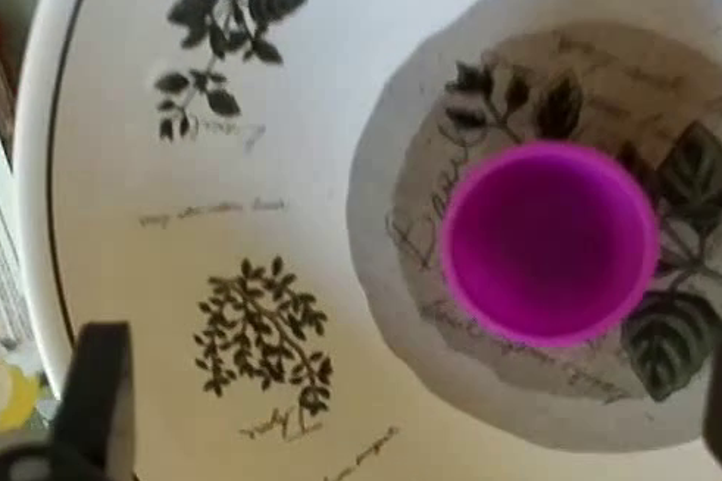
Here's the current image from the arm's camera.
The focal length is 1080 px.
Does the pink lid stretch wider than 2 inches? Reply YES or NO.
Answer: YES.
How far back from the lens is the bowl, in inches?
Answer: The bowl sits about 13.9 inches away.
distance from camera to the pink lid, in inches?
Answer: Roughly 12.8 inches.
